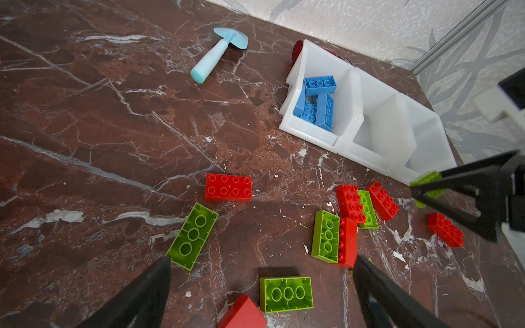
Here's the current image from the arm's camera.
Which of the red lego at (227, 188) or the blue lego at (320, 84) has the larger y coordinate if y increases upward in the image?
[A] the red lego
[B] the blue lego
B
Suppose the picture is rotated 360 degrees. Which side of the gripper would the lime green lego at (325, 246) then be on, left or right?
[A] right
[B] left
A
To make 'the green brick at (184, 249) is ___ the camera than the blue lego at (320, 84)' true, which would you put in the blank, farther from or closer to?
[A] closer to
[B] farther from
A
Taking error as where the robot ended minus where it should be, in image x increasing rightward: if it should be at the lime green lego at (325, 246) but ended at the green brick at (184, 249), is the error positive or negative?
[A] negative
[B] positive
A
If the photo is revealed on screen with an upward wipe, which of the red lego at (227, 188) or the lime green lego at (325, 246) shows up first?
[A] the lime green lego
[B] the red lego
A
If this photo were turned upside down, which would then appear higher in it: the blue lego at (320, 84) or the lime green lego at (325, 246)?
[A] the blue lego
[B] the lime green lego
B
